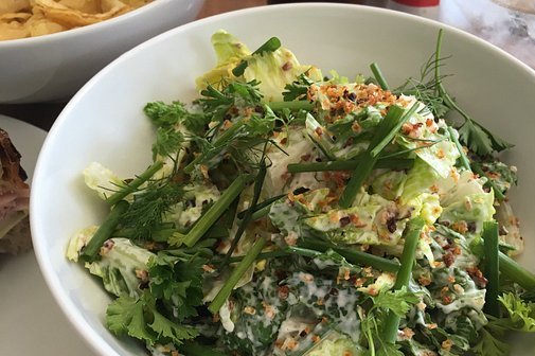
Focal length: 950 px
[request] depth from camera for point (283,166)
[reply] Roughly 14.1 inches
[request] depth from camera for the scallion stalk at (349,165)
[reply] Roughly 13.3 inches
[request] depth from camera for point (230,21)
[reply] Roughly 16.5 inches
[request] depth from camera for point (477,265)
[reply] Roughly 13.7 inches
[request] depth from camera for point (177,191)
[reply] Roughly 14.4 inches
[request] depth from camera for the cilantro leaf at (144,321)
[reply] Roughly 13.1 inches
